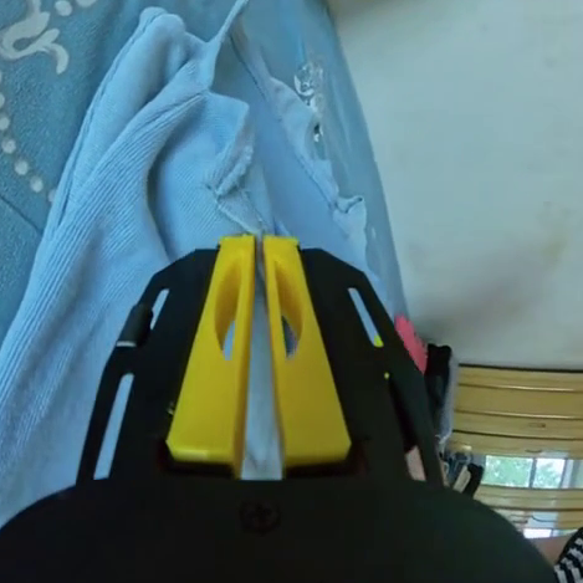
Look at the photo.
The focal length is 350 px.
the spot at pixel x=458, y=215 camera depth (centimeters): 113.2
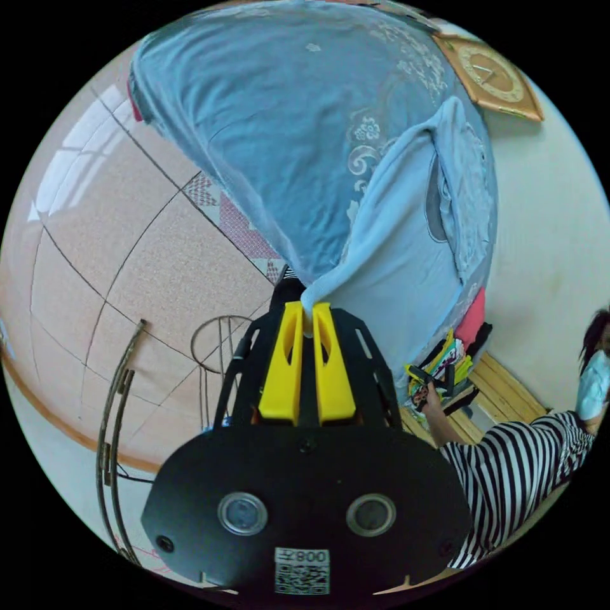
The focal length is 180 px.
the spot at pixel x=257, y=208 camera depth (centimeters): 28.8
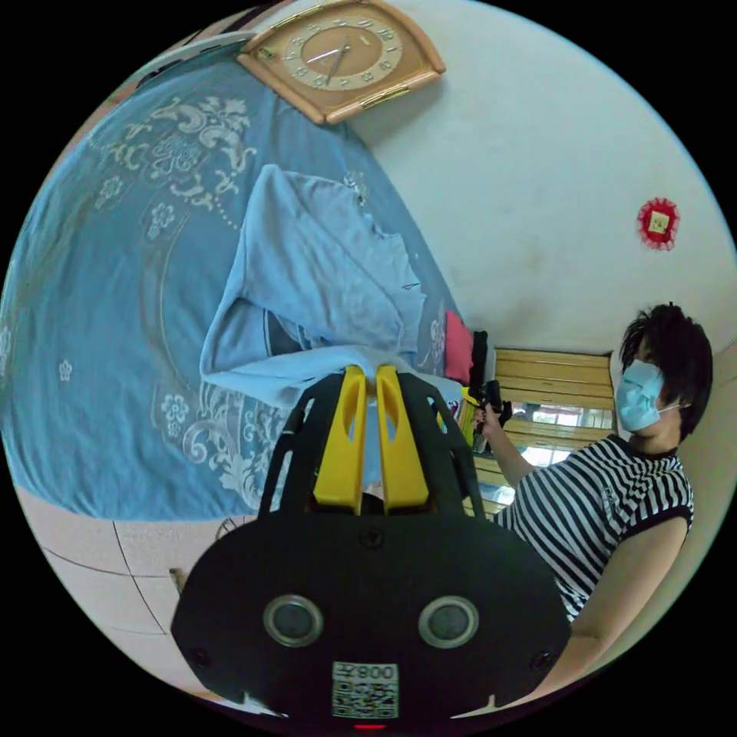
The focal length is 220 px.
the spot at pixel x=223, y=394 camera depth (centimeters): 36.1
